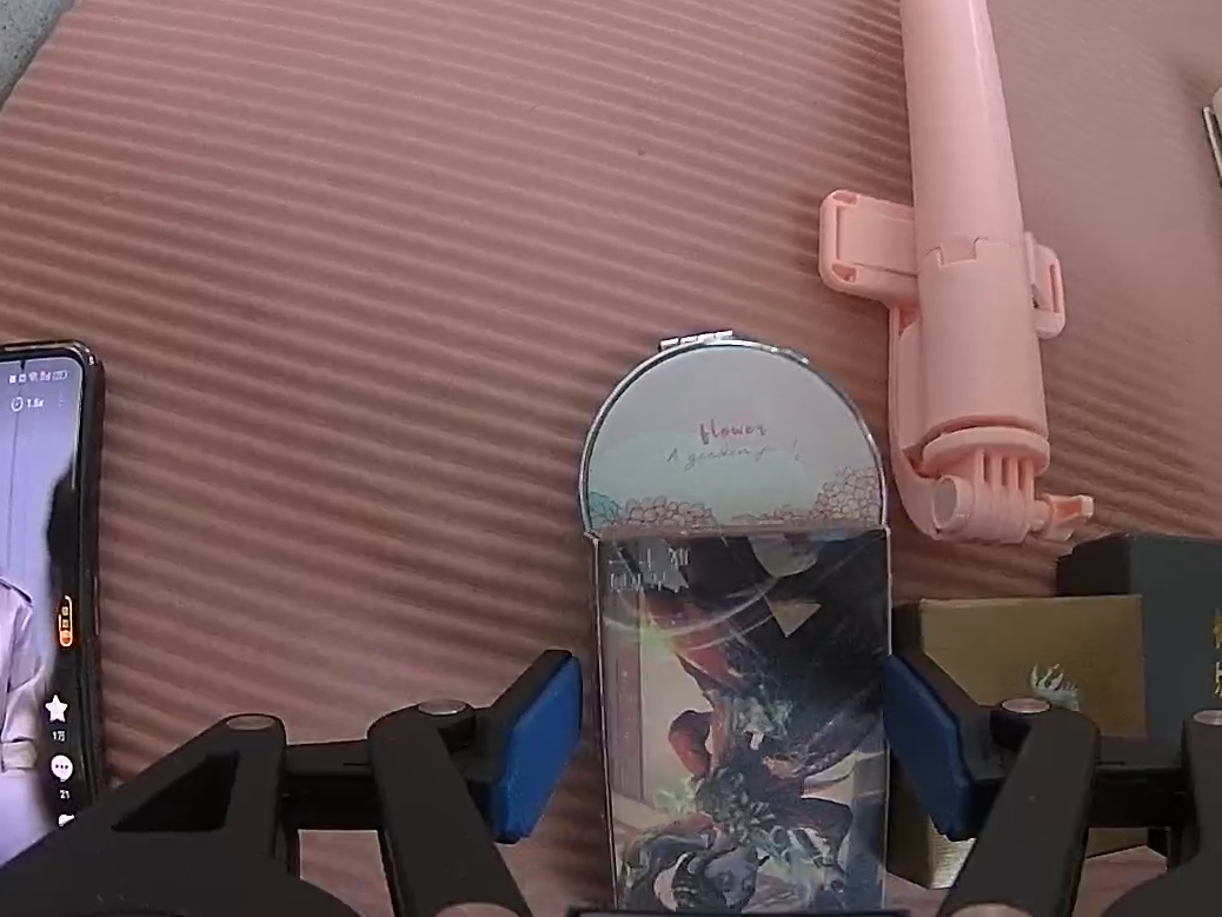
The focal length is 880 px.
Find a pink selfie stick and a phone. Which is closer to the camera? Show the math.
Pink selfie stick: pixel (970, 293), depth ≈ 20.2 cm
Phone: pixel (22, 639), depth ≈ 14.3 cm
Comparison: 14.3 < 20.2
Closer: phone
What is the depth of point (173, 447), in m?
0.17
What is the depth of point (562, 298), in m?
0.21
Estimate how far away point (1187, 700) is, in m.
0.18
